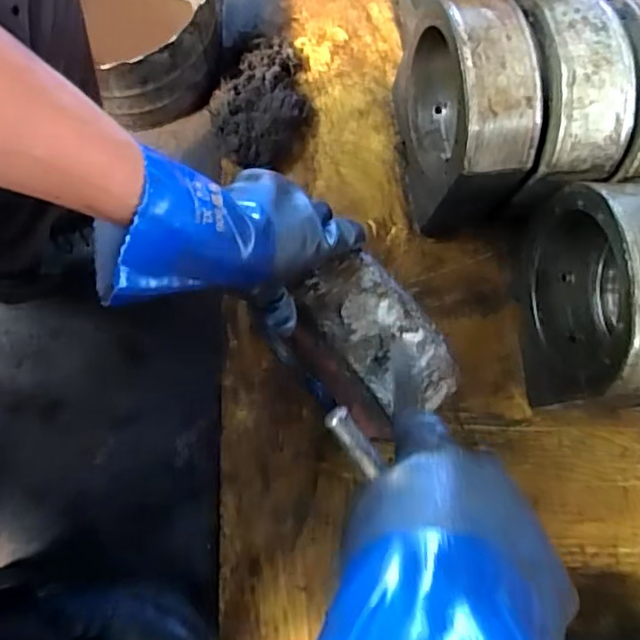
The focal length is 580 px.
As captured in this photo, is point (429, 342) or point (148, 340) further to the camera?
point (148, 340)

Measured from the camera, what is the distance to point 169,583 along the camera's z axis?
670 mm

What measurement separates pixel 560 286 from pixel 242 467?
44.5cm

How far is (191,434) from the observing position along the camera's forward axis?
27.78 inches

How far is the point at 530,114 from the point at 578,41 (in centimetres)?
9.1

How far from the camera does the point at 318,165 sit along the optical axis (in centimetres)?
80.6

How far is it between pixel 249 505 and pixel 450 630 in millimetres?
529

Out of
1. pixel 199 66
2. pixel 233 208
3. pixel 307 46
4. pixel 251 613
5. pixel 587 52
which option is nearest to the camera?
pixel 233 208

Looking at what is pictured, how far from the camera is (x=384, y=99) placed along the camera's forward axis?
82.9 centimetres

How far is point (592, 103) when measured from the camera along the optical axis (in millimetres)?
582

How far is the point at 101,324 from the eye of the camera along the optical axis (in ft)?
2.355

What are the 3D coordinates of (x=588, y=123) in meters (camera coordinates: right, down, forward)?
(0.274, -0.202, 0.588)

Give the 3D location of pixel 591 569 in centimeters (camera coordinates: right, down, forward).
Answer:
(31.0, 28.3, 71.7)

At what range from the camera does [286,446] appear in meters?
0.716

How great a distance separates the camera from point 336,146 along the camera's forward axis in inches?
31.73

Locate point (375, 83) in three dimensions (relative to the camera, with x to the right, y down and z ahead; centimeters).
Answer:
(8.2, -35.2, 83.5)

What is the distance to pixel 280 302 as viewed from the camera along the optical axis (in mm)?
485

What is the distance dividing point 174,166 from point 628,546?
675mm

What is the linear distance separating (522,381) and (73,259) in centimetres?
57.3

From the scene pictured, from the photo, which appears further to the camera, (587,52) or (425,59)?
(425,59)

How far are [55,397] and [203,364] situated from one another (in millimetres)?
185

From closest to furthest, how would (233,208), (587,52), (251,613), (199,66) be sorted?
(233,208) → (587,52) → (251,613) → (199,66)
